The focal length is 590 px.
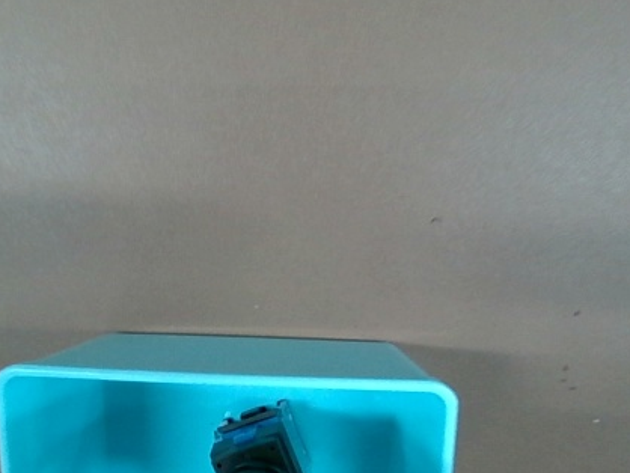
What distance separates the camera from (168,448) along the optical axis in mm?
244

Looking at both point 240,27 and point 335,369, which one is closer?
point 335,369

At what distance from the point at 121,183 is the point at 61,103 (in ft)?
0.13

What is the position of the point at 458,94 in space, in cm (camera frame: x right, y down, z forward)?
(5.4, -5.4, 23.3)

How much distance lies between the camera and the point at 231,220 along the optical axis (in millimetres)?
237

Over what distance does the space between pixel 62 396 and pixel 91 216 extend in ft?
0.24

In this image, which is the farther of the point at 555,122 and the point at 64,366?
the point at 555,122

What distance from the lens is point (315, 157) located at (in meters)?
0.23

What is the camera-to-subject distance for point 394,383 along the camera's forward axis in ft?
0.57

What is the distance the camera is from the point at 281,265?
0.783 feet

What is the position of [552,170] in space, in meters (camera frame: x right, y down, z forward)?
(0.091, -0.025, 0.236)

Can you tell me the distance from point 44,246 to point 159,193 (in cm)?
5.4

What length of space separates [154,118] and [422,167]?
10.8 centimetres

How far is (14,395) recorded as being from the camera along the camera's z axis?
0.572 feet

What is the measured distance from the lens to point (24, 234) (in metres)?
0.24

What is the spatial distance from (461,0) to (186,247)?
0.14 metres

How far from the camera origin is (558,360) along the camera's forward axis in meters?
0.24

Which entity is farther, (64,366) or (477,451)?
(477,451)

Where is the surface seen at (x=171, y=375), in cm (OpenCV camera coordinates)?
(-4.5, 4.3, 17.6)

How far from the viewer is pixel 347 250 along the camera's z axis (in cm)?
23.9

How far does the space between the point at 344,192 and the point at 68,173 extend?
4.42 inches
